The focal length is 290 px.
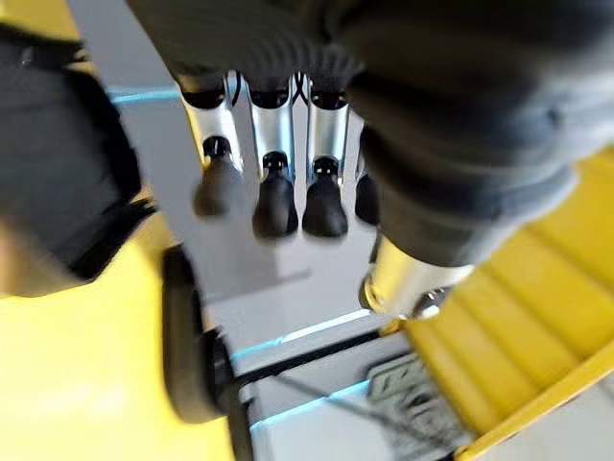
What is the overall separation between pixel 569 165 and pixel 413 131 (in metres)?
0.030

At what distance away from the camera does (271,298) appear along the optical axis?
1.178m

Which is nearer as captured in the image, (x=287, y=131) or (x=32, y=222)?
(x=287, y=131)

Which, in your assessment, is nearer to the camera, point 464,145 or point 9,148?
point 464,145

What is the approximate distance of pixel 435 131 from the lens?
52mm

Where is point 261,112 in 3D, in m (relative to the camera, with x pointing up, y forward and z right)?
(0.059, 0.135, -0.025)

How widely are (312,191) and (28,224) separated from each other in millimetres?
198

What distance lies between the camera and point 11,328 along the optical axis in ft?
0.480

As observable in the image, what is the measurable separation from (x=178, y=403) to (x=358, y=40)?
39.1 centimetres

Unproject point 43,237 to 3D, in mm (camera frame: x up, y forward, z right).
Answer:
(0, 200, -190)

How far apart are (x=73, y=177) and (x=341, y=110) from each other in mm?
260

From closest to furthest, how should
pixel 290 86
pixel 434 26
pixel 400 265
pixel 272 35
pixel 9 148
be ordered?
pixel 434 26 < pixel 272 35 < pixel 400 265 < pixel 290 86 < pixel 9 148

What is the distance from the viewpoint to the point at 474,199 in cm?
5.7

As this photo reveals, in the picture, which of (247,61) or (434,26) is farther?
(247,61)

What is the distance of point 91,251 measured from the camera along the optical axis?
0.810 ft

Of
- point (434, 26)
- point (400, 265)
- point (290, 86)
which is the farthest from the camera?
point (290, 86)

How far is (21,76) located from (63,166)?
69 mm

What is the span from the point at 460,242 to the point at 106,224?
323 mm

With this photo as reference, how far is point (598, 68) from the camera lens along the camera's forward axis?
40 mm

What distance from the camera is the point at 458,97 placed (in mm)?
48

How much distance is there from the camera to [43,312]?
6.78 inches

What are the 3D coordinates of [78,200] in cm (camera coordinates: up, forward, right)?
(3.3, 25.4, -20.9)

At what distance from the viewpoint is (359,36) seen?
5.2cm
